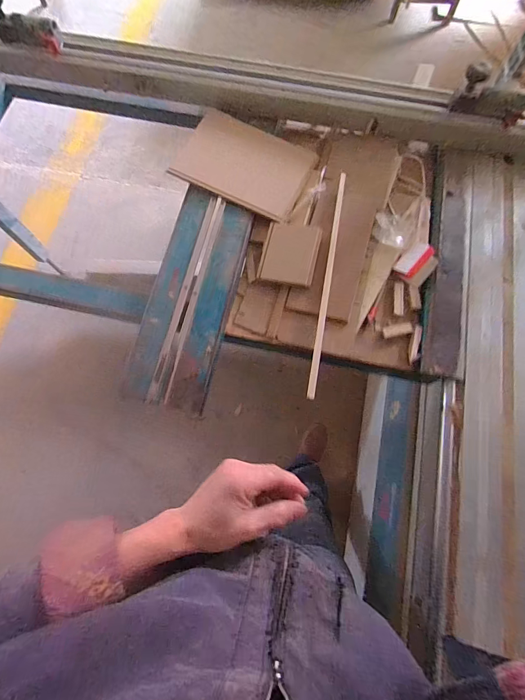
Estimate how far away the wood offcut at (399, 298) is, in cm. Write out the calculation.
Edge pixels: (399, 281), (398, 316)
Actual size ~ 6.8 cm
Size in pixels = sqrt((399 - 398)**2 + (316 - 281)**2) = 35 px
Focal length ~ 350 px
Depth = focal length * actual size / size in pixels = 350 * 6.8 / 35 = 68.0 cm
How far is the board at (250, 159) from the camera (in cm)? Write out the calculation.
Edge pixels: (187, 138), (304, 188)
Actual size ~ 27.8 cm
Size in pixels = sqrt((304 - 187)**2 + (188 - 138)**2) = 127 px
Depth = focal length * actual size / size in pixels = 350 * 27.8 / 127 = 76.6 cm
